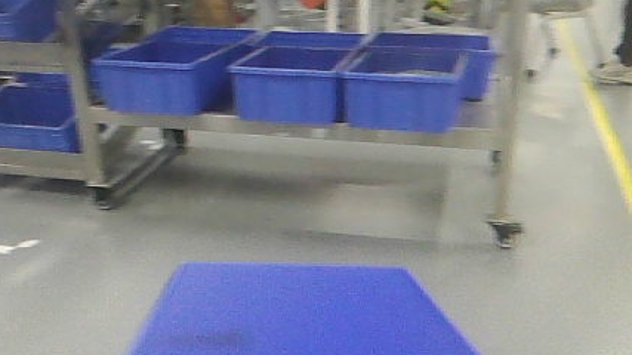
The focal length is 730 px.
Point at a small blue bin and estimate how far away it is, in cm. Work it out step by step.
Pixel: (404, 90)
Endpoints: (345, 91), (462, 91)
Apparent span = 462 - 345 = 117 px
Physical span: about 33.5 cm
Depth = focal length * physical span / apparent span = 730 * 33.5 / 117 = 209.0 cm
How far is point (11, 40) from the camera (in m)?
2.564
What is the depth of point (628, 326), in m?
1.932
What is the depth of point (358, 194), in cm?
274.1
